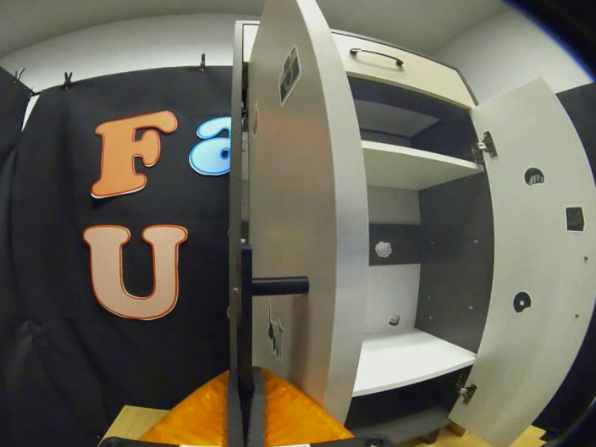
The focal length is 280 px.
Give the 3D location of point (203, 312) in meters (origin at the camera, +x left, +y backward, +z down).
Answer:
(0.116, -0.307, 0.128)

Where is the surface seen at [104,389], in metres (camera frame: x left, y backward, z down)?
(0.272, -0.249, 0.279)

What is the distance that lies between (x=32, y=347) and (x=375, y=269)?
0.47 meters

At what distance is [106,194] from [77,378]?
31.8 cm

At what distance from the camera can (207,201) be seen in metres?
0.33

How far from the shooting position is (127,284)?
284mm

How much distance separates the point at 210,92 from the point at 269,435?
1.438 feet

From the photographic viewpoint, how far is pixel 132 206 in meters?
0.30

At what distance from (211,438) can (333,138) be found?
127 mm

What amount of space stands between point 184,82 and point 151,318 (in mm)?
401

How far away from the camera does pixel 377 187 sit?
0.990 feet

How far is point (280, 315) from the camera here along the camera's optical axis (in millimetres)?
141

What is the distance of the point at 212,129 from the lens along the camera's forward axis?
342 mm

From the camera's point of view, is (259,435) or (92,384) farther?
(92,384)

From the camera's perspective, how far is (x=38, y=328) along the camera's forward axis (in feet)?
0.70

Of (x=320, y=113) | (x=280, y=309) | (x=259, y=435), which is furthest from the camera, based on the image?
(x=280, y=309)

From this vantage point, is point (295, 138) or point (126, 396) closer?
point (295, 138)

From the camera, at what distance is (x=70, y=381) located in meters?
0.22

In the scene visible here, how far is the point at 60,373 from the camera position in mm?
214

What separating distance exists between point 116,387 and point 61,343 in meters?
0.11

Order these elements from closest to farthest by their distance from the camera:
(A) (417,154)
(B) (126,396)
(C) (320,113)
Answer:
(C) (320,113) → (A) (417,154) → (B) (126,396)

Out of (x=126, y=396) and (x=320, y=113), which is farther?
(x=126, y=396)

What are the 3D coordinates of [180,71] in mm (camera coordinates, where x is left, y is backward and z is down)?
(171, -349, -290)
